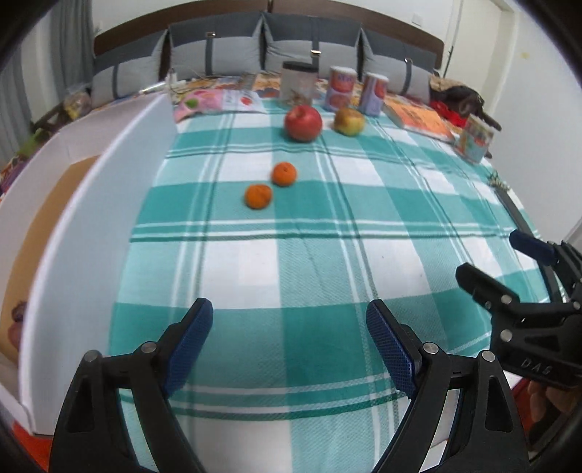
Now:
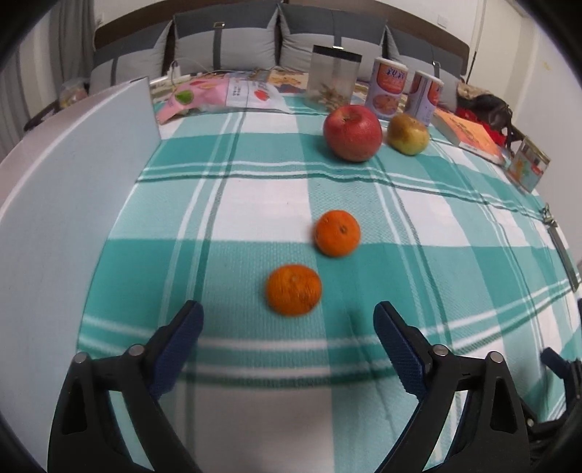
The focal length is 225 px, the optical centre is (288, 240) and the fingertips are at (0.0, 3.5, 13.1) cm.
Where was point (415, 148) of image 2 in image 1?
[352, 131]
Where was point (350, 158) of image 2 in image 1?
[300, 139]
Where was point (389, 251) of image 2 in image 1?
[316, 185]
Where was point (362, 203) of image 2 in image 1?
[304, 162]
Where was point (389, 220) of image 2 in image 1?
[321, 171]
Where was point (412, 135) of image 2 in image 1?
[349, 121]
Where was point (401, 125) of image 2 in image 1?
[341, 115]
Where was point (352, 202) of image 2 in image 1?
[297, 161]
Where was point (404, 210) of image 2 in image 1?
[333, 166]
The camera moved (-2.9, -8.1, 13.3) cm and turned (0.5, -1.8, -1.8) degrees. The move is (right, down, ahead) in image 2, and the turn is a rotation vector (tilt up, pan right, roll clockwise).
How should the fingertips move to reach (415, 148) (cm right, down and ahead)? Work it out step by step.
Match in image 1: (352, 131)
Lens distortion: too large to triangulate
Estimated depth: about 25.3 cm
Right of the camera: about 17.4 cm
Down from the camera: about -12.6 cm
From the fingertips = (right, down, depth) - fingertips = (17.4, -12.6, 25.3) - (0.0, 3.5, 13.1) = (17.4, -16.1, 12.2) cm
Between the fingers? no
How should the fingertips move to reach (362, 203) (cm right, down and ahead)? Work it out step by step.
Match in image 1: (304, 162)
Lens distortion: small
Without the rotation = (304, 162) rotated by (-0.5, 1.8, 1.8) degrees = (313, 165)
Disparity in x = 313 - 362 = -49 px
Pixels from centre = 313 - 288 = 25 px
Depth = (focal length * move right - pixels from centre * move ahead) / disparity = (225 * (-2.9) - 25 * 13.3) / (-49) = (-652.5 - 332.5) / (-49) = -985 / (-49) = 20.1 cm
Right of the camera: about 7.0 cm
Down from the camera: about -3.5 cm
From the fingertips = (right, down, depth) - fingertips = (7.0, -3.5, 20.1) - (0.0, 3.5, 13.1) = (7.0, -7.0, 7.0) cm
Between the fingers? no
